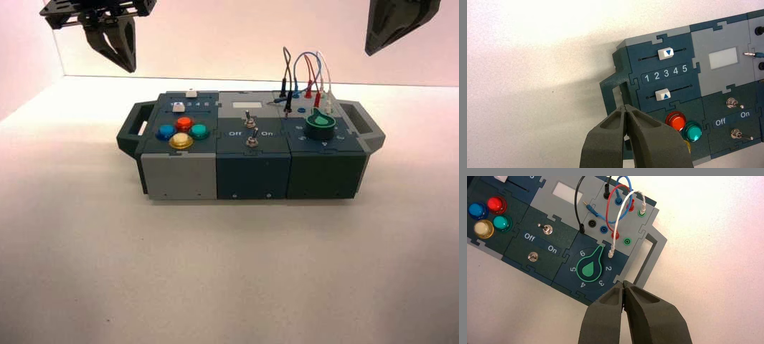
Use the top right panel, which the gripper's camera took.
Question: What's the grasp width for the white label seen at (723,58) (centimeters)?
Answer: Roughly 2.6 cm.

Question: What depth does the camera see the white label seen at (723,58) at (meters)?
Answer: Roughly 0.237 m.

